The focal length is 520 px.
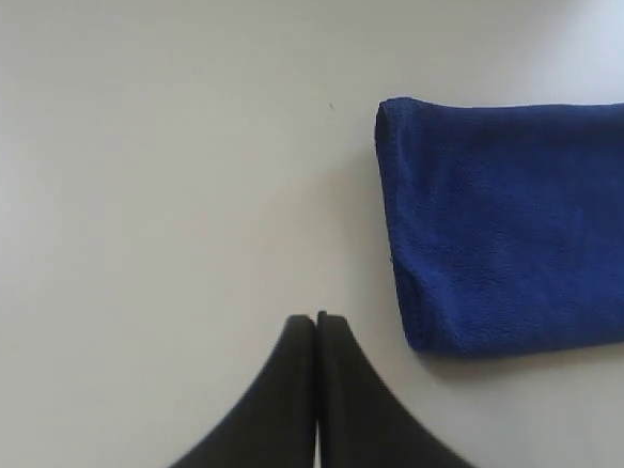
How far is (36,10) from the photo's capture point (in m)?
0.388

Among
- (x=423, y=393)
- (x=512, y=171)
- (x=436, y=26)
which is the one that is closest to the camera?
(x=423, y=393)

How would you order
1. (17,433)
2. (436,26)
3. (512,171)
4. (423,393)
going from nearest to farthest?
(17,433)
(423,393)
(512,171)
(436,26)

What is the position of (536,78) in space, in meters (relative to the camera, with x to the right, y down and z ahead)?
(0.188, -0.130, 0.440)

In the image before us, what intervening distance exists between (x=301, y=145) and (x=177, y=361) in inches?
6.59

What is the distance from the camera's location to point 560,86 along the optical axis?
0.440m

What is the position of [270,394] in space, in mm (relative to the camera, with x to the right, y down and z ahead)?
(-6, 25, 84)

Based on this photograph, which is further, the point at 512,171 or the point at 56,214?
the point at 512,171

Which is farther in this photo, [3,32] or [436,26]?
[436,26]

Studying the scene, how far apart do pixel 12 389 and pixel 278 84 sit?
0.258 m

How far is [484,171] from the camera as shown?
36.3 centimetres

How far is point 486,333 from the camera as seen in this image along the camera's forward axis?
11.90 inches

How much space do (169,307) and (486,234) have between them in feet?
0.665

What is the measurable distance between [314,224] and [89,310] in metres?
0.141

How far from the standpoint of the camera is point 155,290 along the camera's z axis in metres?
0.300

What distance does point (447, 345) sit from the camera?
29.5 centimetres

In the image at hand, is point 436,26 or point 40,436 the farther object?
point 436,26

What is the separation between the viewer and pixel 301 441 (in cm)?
7.2

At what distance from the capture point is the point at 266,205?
339mm

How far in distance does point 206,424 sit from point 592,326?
9.01 inches

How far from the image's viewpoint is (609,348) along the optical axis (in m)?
0.332

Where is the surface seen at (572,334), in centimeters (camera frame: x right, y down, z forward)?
(15.3, 5.9, 31.6)

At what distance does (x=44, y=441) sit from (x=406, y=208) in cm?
23.4
